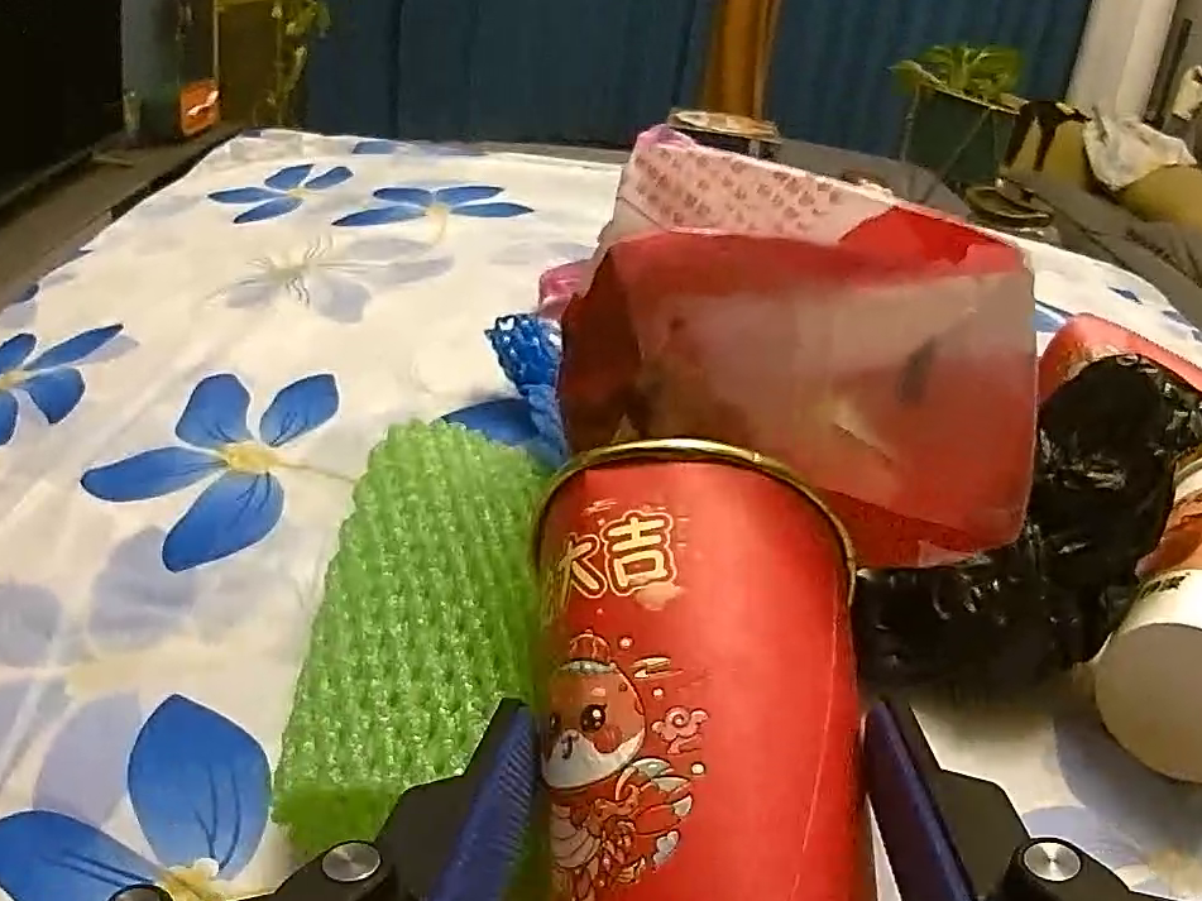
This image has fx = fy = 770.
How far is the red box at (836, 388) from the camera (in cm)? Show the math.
Real size ~ 8.8 cm
Opposite edges: (559, 397), (1034, 383)
Size in the image = sqrt((1034 - 559)**2 + (397 - 383)**2) = 475 px
Distance = focal length * real size / size in the image = 770 * 8.8 / 475 = 14.3 cm
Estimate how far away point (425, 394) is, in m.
0.249
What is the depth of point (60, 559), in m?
0.165
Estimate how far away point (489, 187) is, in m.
0.429
